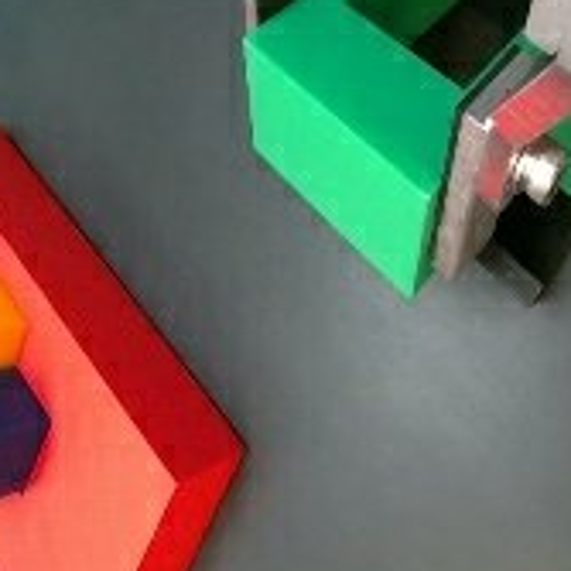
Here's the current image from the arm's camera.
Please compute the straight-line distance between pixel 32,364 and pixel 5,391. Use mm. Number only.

14

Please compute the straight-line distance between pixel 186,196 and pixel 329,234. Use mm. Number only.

82

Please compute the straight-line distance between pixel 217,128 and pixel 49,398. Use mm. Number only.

121

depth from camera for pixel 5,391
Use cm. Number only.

24.3

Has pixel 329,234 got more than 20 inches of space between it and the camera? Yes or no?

No

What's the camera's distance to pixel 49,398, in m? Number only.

0.247

